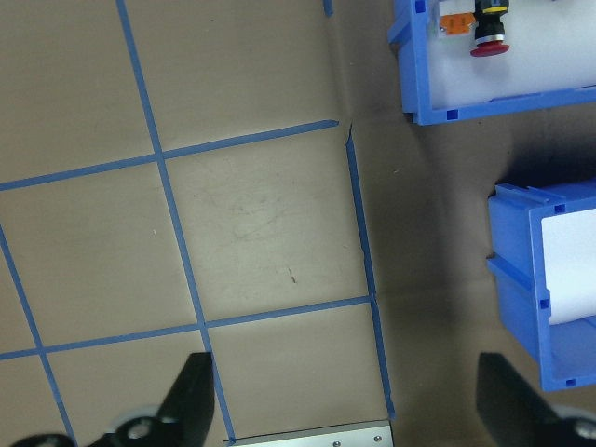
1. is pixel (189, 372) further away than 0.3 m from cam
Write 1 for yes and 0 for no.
0
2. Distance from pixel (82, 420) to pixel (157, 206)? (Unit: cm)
Approx. 36 cm.
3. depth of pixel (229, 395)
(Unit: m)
Approx. 0.63 m.
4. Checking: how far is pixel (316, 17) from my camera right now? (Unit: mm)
Approx. 506 mm.
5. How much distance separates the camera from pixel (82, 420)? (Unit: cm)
Approx. 65 cm.
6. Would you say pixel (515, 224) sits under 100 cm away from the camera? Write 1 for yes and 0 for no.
1
